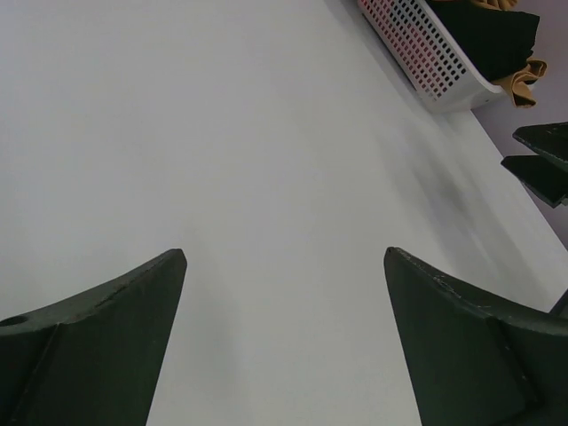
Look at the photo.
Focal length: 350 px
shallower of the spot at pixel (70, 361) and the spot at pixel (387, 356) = The spot at pixel (70, 361).
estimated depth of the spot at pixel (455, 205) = 51.3 centimeters.
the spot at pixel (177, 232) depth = 27.0 centimeters.
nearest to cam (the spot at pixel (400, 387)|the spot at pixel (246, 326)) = The spot at pixel (246, 326).
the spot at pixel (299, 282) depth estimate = 30.9 centimeters.
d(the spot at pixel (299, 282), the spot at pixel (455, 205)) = 32.3 centimeters.
